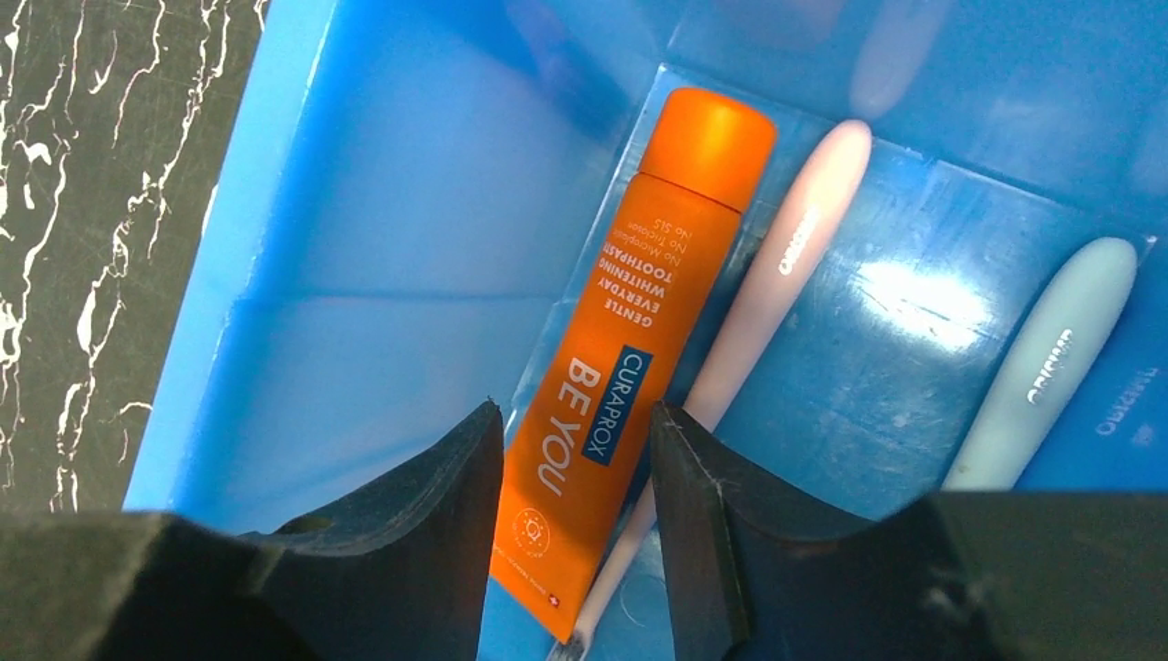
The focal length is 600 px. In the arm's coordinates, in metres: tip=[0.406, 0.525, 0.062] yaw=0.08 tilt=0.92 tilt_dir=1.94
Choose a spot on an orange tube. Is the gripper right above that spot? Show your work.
Orange tube: pixel (573, 453)
Where the gripper would land: (562, 404)
Gap right in the image ≈ 0.002 m
Gap up in the image ≈ -0.012 m
Image right, in the arm's axes = (cos(yaw), sin(yaw)) = (cos(0.08), sin(0.08)) = (0.997, 0.080)
Image up, in the arm's axes = (-sin(yaw), cos(yaw)) = (-0.080, 0.997)
Move = gap right × image right + gap up × image up = 0.002 × (0.997, 0.080) + (-0.012) × (-0.080, 0.997) = (0.003, -0.012) m
New position = tip + move = (0.406, 0.525) + (0.003, -0.012) = (0.409, 0.513) m
Distance to move = √(0.003² + (-0.012)²) = 0.012 m
Lined up (within 0.02 m)? 0.012 < 0.02, so yes
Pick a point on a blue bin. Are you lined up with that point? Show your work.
Blue bin: pixel (444, 127)
Where the gripper would land: (562, 404)
Gap right in the image ≈ 0.002 m
Gap up in the image ≈ 0.054 m
Image right, in the arm's axes = (cos(yaw), sin(yaw)) = (cos(0.08), sin(0.08)) = (0.997, 0.080)
Image up, in the arm's axes = (-sin(yaw), cos(yaw)) = (-0.080, 0.997)
Move = gap right × image right + gap up × image up = 0.002 × (0.997, 0.080) + 0.054 × (-0.080, 0.997) = (-0.002, 0.054) m
New position = tip + move = (0.406, 0.525) + (-0.002, 0.054) = (0.404, 0.579) m
Distance to move = √((-0.002)² + 0.054²) = 0.054 m
Lined up (within 0.02 m)? 0.054 ≥ 0.02, so no
